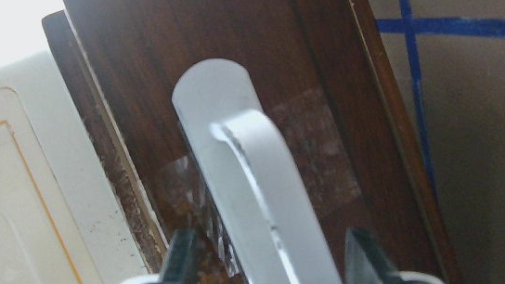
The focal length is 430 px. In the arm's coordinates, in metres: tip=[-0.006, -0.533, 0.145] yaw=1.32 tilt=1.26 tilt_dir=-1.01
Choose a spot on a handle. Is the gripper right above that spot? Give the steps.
Handle: at (255, 191)
Going straight down, the gripper lands at: (271, 240)
Error right in the picture: about -0.003 m
Error up in the picture: about 0.040 m
Picture right, in the arm's axes = (cos(yaw), sin(yaw)) = (cos(1.32), sin(1.32)) = (0.248, 0.969)
Picture up, in the arm's axes = (-sin(yaw), cos(yaw)) = (-0.969, 0.248)
Move = error right * picture right + error up * picture up = -0.003 * (0.248, 0.969) + 0.040 * (-0.969, 0.248) = (-0.040, 0.007) m
New position = tip + move = (-0.006, -0.533) + (-0.040, 0.007) = (-0.046, -0.526) m
Distance to move = sqrt((-0.040)^2 + 0.007^2) = 0.041 m
Lined up (within 0.02 m)? 0.041 >= 0.02, so no
